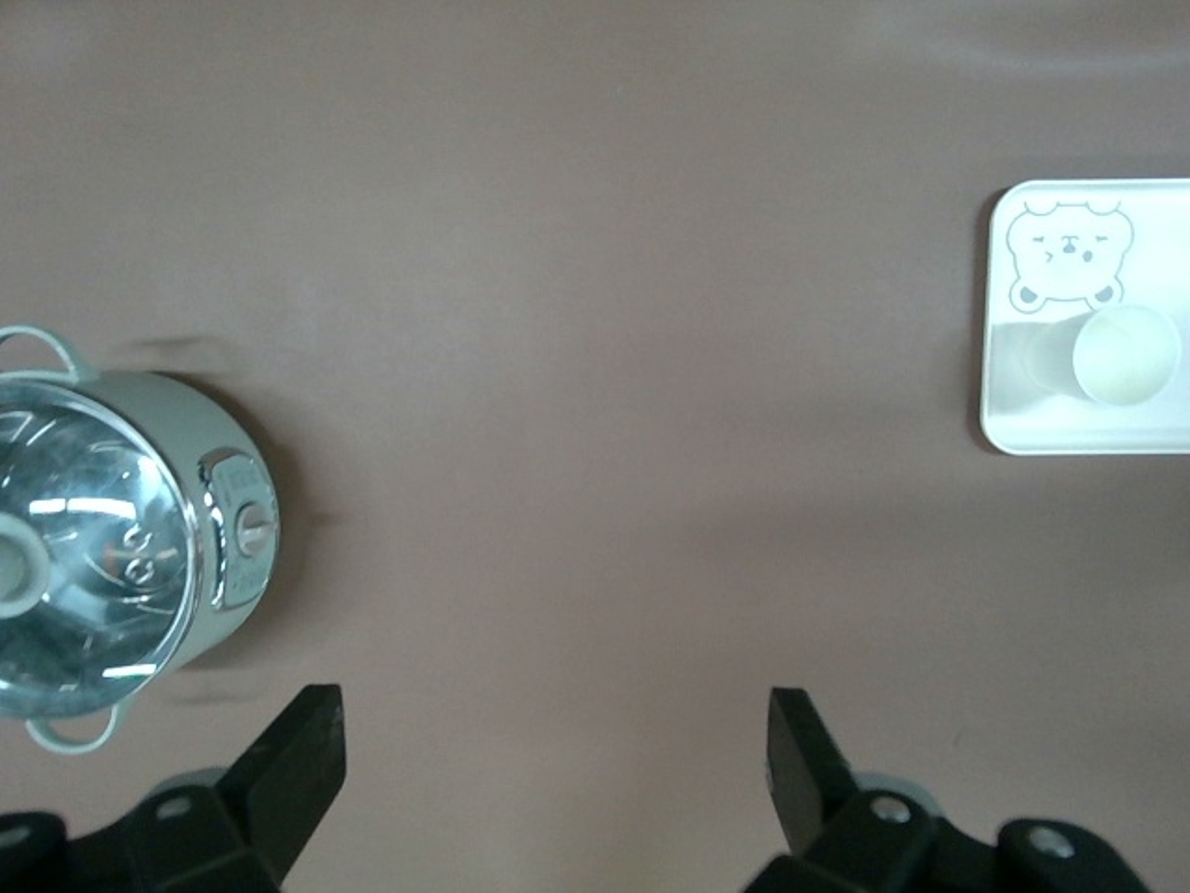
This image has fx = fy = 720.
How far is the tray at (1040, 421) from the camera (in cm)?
58.6
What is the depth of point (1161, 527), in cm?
61.3
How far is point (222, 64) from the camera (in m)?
0.583
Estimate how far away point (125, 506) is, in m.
0.561
